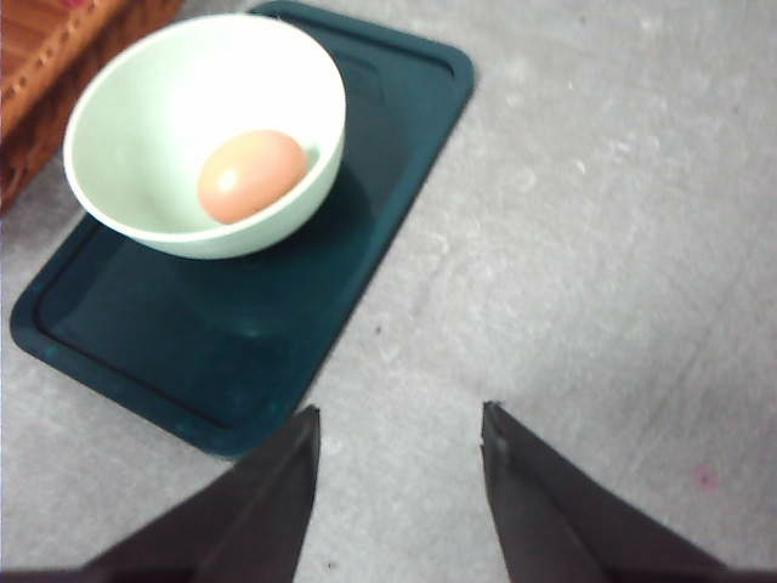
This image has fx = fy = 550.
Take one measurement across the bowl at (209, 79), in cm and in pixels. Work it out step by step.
Real size ≈ 13.4 cm
Opposite edges: (66, 136), (342, 136)
Size in the image = 342 − 66 = 276 px
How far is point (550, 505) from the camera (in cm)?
8.1
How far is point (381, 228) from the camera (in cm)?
29.2
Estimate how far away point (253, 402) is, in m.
0.261
